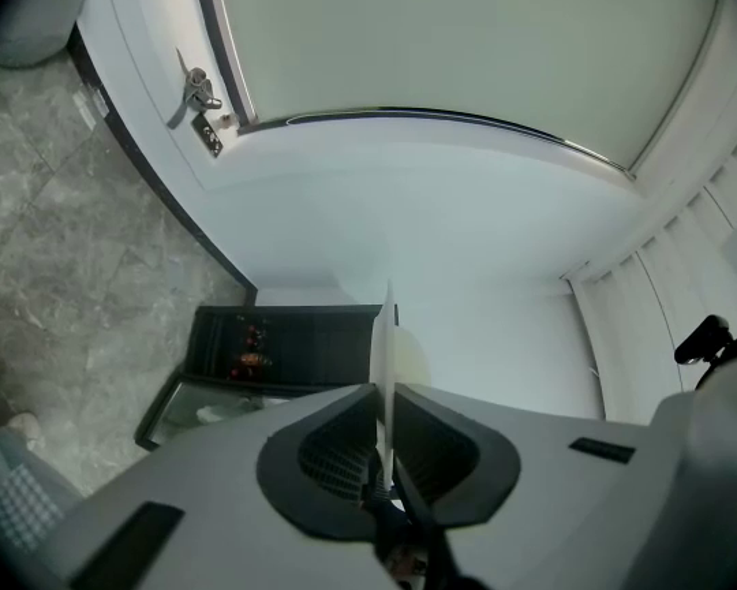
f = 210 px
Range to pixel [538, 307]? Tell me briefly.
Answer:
The camera is separated from pixel [538, 307] by 1330 millimetres.
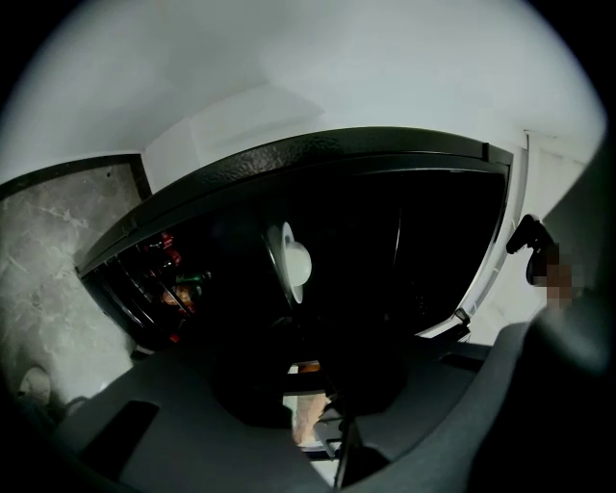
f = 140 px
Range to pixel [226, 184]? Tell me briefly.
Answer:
The camera is separated from pixel [226, 184] by 104 millimetres.
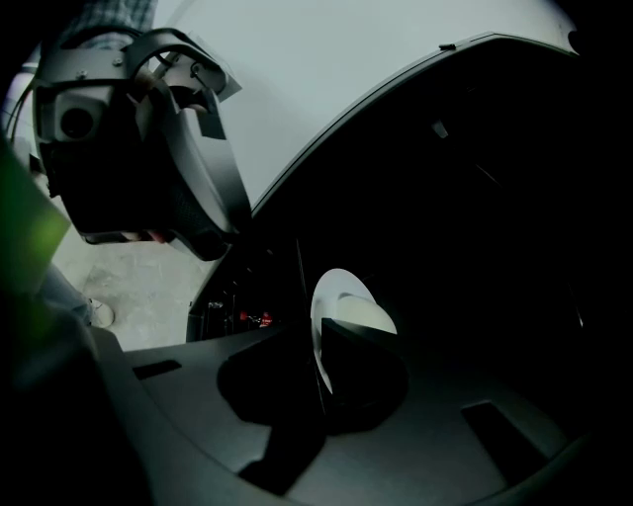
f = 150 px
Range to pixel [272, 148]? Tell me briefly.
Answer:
The camera is separated from pixel [272, 148] by 374 millimetres.
